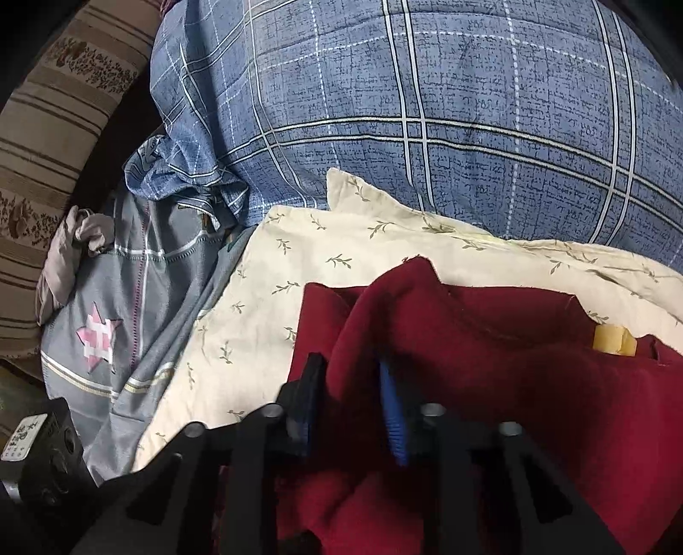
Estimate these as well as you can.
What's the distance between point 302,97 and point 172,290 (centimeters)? roughly 27.1 cm
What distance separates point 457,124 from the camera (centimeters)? roughly 13.4 cm
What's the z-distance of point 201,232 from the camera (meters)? roughly 0.293 m
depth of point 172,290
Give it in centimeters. roughly 28.4 cm
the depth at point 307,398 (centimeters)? roughly 8.5 cm
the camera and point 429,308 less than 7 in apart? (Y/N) Y
